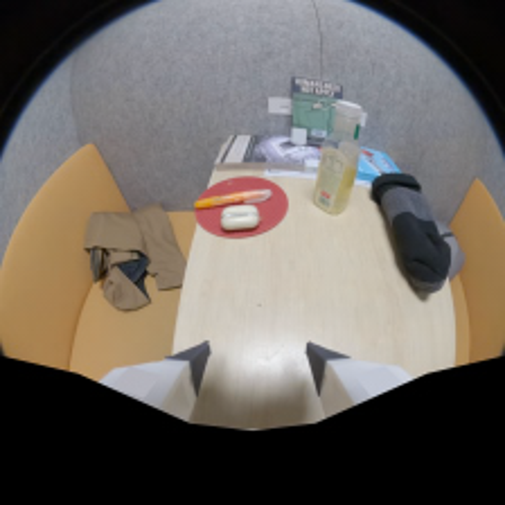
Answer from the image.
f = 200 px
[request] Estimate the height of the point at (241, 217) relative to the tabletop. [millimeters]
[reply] Approx. 24 millimetres
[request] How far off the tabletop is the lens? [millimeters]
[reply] Approx. 233 millimetres
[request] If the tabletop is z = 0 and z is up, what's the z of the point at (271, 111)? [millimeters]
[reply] Approx. 108 millimetres
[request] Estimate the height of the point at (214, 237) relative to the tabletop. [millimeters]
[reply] Approx. 0 millimetres
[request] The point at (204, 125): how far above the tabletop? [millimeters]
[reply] Approx. 73 millimetres
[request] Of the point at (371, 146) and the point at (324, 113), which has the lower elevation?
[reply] The point at (371, 146)
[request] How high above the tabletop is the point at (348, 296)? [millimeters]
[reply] Approx. 0 millimetres
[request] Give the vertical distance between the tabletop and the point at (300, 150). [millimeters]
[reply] Approx. 24 millimetres
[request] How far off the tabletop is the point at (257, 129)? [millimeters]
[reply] Approx. 47 millimetres
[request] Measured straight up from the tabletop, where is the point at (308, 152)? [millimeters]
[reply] Approx. 24 millimetres
